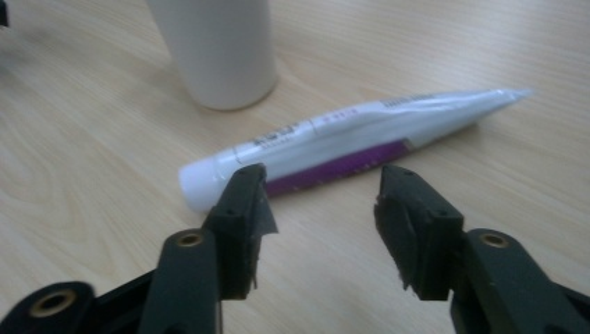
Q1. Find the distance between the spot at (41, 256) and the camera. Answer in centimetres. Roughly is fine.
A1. 17

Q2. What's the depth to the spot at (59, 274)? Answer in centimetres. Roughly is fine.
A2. 16

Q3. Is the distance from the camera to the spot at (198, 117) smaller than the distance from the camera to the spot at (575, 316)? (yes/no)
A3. no

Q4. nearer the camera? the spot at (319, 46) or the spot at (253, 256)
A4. spot at (253, 256)

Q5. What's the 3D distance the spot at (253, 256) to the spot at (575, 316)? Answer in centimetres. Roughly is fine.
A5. 6

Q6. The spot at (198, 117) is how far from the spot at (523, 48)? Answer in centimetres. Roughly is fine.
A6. 26

